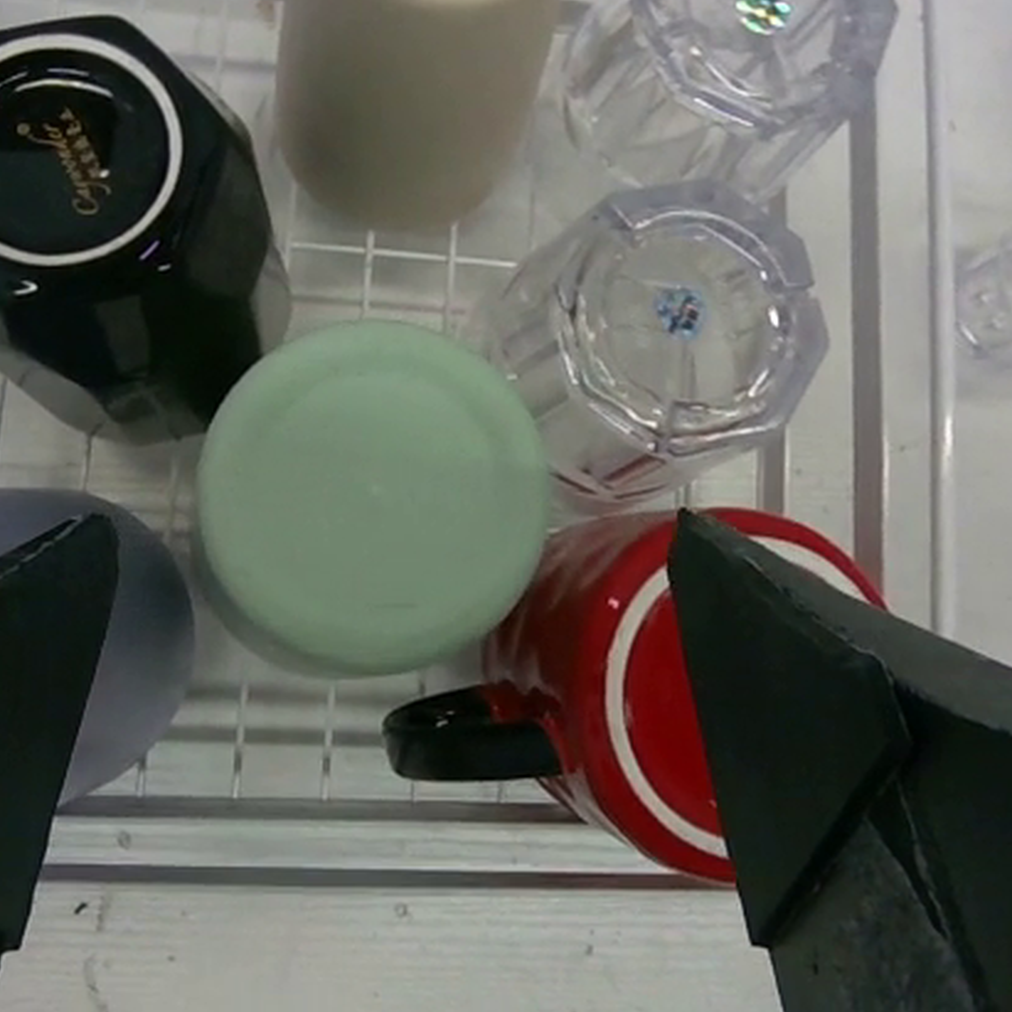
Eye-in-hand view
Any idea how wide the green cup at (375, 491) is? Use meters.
Roughly 0.058 m
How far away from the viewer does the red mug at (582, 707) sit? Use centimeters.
Roughly 20.5 cm
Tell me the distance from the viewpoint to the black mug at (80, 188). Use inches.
Roughly 6.9 in
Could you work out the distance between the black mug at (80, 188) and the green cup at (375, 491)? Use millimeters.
Roughly 80 mm
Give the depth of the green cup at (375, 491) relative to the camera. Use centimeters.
Roughly 15.8 cm
